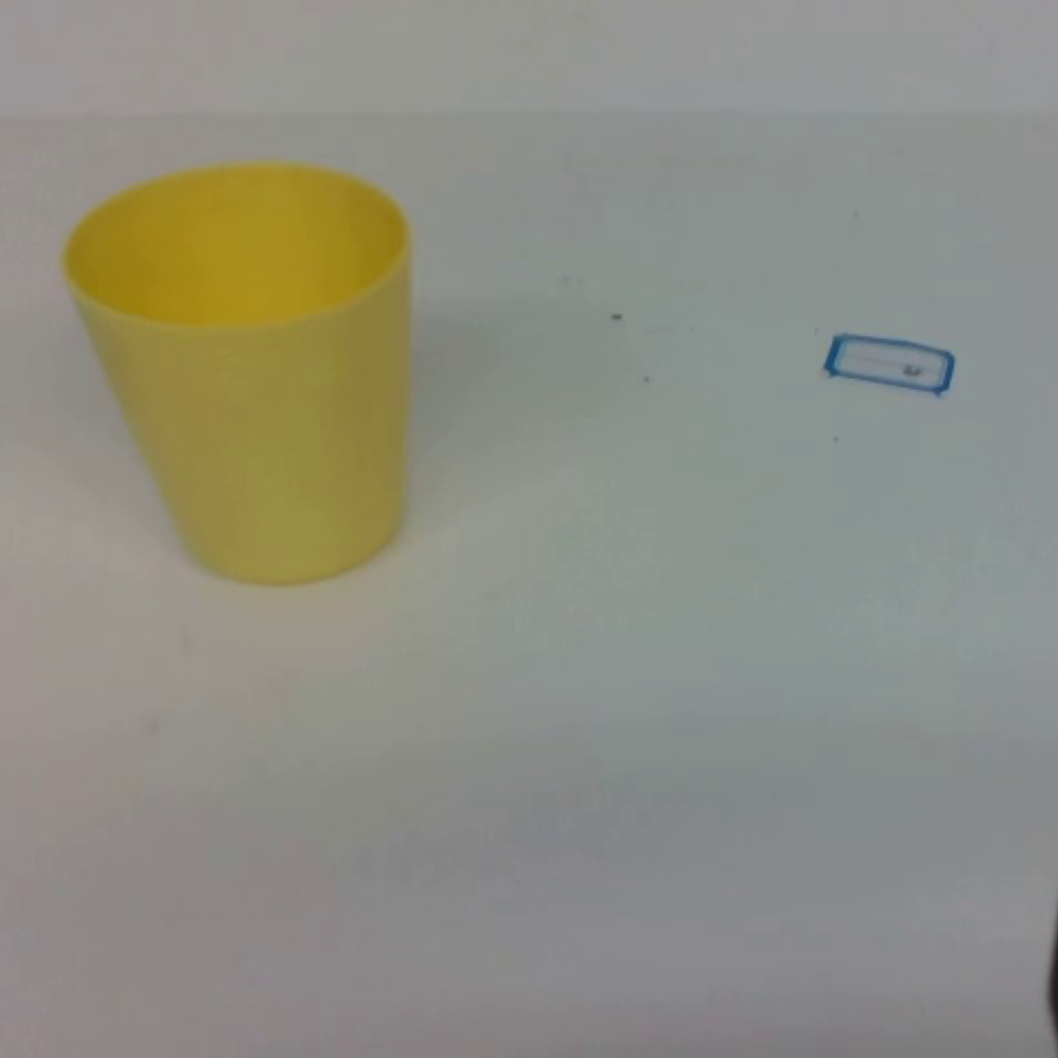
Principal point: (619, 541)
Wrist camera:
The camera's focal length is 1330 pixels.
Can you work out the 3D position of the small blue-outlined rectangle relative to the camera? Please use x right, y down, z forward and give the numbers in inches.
3.3, -2.2, 16.3
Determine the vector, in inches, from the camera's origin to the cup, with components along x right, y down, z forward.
-4.0, -2.6, 14.1
